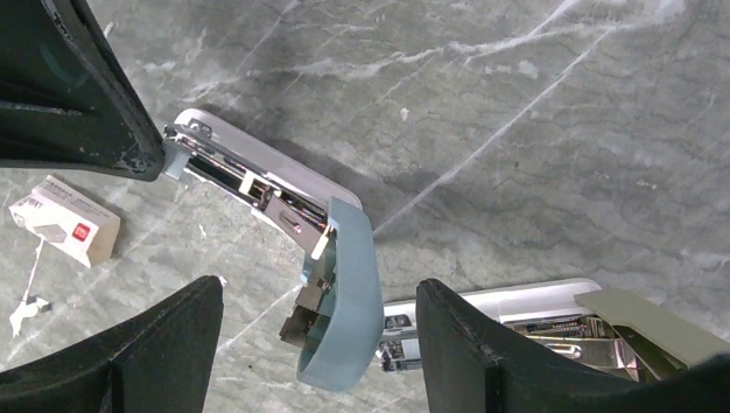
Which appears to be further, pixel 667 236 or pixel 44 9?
pixel 667 236

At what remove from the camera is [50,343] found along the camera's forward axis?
1.016 feet

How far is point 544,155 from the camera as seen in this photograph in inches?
8.65

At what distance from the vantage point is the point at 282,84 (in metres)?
0.24

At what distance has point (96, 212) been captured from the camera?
0.892ft

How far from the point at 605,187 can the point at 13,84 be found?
220 mm

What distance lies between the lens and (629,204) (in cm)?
21.5

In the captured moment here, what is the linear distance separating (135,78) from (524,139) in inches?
7.78

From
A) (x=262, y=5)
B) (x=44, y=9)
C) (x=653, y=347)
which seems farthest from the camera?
(x=262, y=5)

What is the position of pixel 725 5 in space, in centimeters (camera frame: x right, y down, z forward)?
(13.3, -7.4, 19.6)

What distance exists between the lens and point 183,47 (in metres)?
0.25

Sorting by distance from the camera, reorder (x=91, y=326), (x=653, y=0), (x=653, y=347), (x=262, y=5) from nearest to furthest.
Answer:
(x=653, y=347)
(x=653, y=0)
(x=262, y=5)
(x=91, y=326)

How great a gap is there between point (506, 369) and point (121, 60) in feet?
0.85

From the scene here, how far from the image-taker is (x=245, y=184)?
8.97 inches

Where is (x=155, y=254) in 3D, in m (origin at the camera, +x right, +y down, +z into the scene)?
(-0.118, 0.027, 0.278)

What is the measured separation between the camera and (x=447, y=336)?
10.6cm

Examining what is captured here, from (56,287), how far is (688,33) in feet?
1.15

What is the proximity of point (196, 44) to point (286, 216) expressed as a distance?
4.07 inches

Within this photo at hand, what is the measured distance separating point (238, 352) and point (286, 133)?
0.12 metres

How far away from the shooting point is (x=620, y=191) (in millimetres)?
215

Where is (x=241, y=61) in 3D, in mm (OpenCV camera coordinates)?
(-60, -71, 247)

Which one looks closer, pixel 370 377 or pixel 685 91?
pixel 685 91

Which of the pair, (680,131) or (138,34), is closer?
(680,131)
